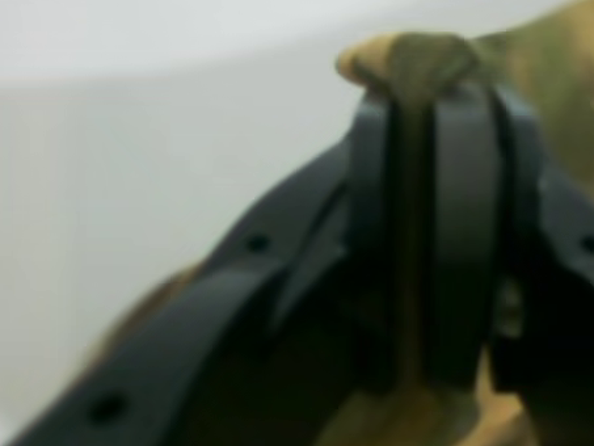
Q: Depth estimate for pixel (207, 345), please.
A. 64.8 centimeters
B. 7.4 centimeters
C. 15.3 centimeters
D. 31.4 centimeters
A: B
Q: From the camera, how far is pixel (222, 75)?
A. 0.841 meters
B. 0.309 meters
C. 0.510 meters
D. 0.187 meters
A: D
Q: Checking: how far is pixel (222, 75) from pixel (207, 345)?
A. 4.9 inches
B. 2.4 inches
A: A
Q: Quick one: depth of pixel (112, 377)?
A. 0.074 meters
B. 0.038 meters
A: A
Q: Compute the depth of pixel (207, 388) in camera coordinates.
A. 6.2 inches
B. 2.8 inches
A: B
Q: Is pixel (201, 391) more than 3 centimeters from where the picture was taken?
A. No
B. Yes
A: B
